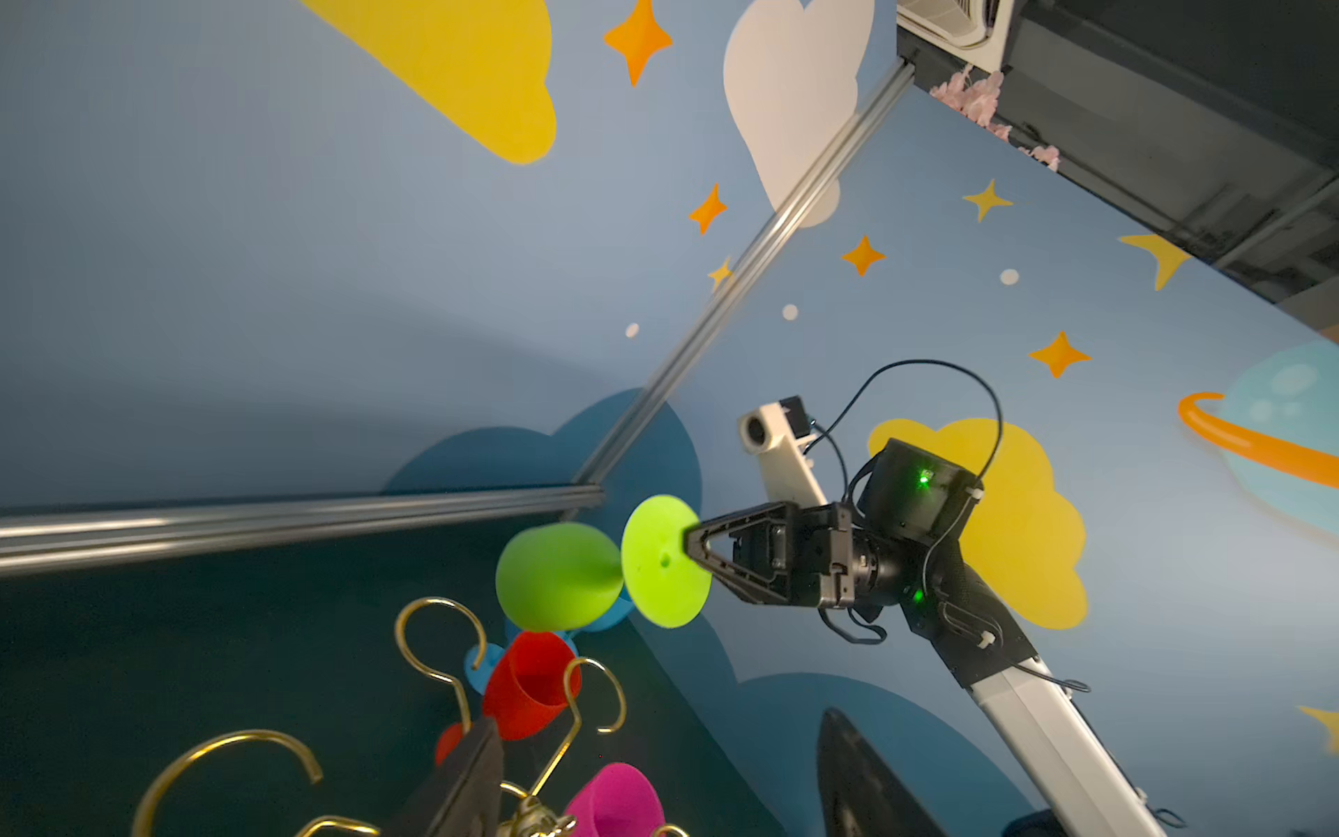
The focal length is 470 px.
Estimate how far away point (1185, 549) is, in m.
0.598
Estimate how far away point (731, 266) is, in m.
0.813
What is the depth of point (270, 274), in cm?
36.9
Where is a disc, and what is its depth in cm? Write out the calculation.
Location: (667, 582)
Edges: (650, 498), (678, 626)
Apparent size = √((678 − 650)² + (626 − 498)²) = 131 px
True size ≈ 7.7 cm
Depth = focal length × true size / apparent size = 470 × 7.7 / 131 = 27.6 cm
